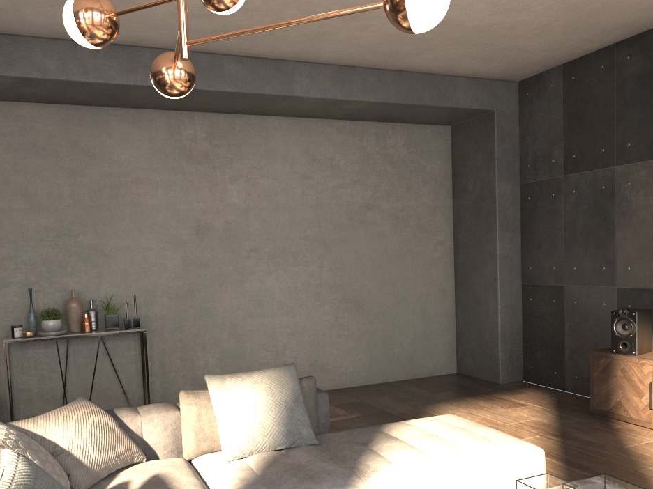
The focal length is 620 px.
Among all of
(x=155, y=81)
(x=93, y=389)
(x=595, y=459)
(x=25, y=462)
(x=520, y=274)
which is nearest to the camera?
(x=25, y=462)

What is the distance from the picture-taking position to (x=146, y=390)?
5383mm

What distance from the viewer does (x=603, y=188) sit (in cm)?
540

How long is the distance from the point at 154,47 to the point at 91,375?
2.81 m

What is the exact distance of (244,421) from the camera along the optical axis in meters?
3.12

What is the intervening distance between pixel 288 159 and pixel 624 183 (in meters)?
3.02

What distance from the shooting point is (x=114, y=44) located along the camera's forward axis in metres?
4.82

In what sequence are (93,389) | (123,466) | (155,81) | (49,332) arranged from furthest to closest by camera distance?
(93,389) → (49,332) → (123,466) → (155,81)

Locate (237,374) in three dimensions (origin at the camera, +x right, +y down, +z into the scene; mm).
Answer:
(-487, 711, 3320)

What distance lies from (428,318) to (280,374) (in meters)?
3.66

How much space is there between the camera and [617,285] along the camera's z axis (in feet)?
17.2

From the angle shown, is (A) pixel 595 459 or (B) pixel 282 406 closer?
(B) pixel 282 406

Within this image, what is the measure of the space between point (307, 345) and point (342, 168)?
185cm

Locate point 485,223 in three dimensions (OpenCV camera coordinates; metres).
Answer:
(1.63, -0.21, 6.40)

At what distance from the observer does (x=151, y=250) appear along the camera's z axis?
5.59 metres

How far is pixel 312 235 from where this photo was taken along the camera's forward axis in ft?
20.4

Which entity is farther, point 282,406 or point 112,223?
point 112,223

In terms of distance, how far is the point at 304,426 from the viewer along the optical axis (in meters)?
3.21

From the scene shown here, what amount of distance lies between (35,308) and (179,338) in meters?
1.25

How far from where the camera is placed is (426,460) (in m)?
2.98

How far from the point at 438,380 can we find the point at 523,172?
2324 millimetres

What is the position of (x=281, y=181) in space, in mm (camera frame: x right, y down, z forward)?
(-441, -613, 6113)

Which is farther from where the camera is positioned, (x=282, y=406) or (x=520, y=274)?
(x=520, y=274)
